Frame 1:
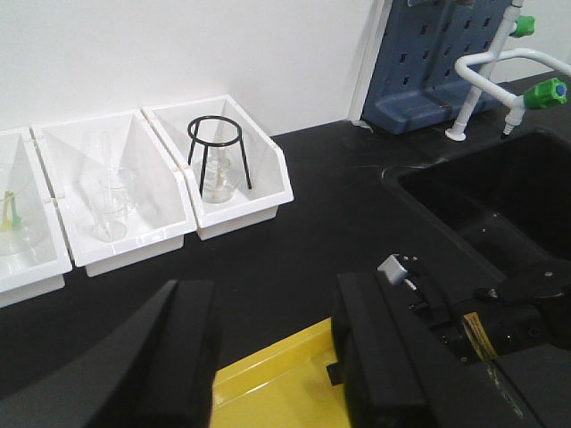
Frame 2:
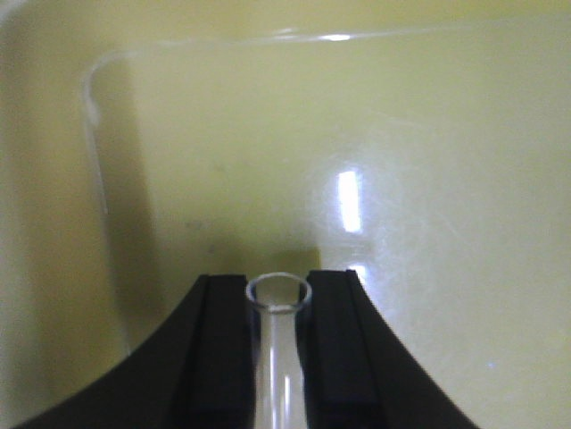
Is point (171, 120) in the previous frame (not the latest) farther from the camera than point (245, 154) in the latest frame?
Yep.
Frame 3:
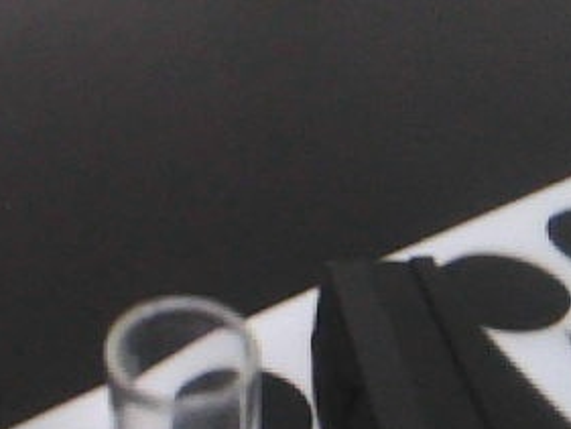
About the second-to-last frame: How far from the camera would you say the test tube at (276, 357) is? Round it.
Approx. 13 cm.
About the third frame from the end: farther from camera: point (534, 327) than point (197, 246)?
Nope.
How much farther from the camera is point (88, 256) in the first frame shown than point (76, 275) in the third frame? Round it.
19 cm.
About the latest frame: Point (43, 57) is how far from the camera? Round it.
Approx. 47 cm.
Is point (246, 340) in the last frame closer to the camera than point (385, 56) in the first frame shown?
Yep.
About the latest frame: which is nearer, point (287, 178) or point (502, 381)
Point (502, 381).
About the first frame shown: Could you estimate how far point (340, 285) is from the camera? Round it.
Approx. 11 cm.
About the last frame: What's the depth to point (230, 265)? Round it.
Approx. 35 cm.
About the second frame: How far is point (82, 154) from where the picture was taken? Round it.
Approx. 13 cm.
